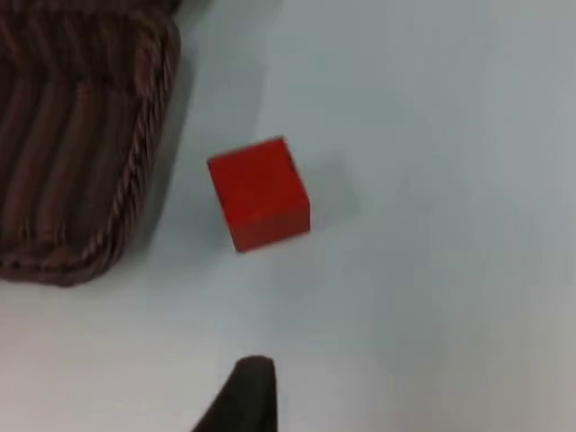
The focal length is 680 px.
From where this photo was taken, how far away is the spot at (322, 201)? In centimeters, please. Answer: Depth: 44.5 cm.
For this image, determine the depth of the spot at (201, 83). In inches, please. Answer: I'd estimate 19.4 in.
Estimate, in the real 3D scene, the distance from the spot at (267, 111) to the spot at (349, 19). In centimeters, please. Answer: Best guess: 10.1 cm.
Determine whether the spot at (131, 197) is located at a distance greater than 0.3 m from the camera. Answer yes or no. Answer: yes
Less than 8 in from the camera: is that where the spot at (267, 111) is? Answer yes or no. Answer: no
